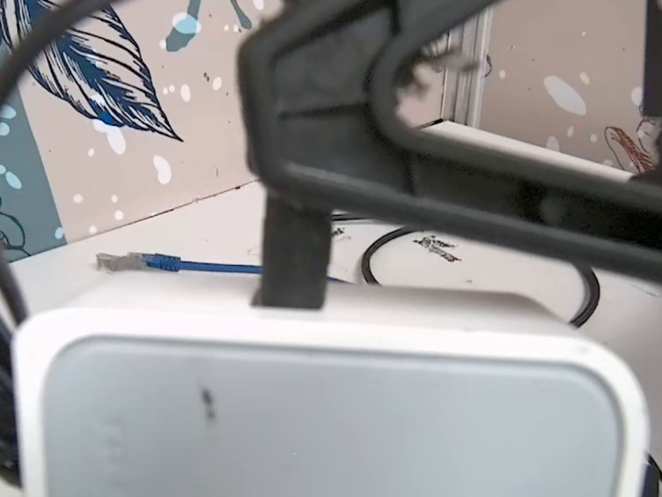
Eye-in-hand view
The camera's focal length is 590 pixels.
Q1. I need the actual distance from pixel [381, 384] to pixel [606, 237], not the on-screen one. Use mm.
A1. Around 28 mm, point to point.

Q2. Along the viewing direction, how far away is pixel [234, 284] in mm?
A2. 71 mm, roughly.

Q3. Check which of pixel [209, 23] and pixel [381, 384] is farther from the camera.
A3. That would be pixel [209, 23].

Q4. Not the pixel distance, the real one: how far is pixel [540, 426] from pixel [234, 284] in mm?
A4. Around 37 mm.

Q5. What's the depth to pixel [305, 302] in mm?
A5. Roughly 65 mm from the viewpoint.

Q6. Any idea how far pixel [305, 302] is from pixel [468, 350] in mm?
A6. They're about 18 mm apart.

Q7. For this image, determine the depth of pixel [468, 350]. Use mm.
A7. I'd estimate 59 mm.

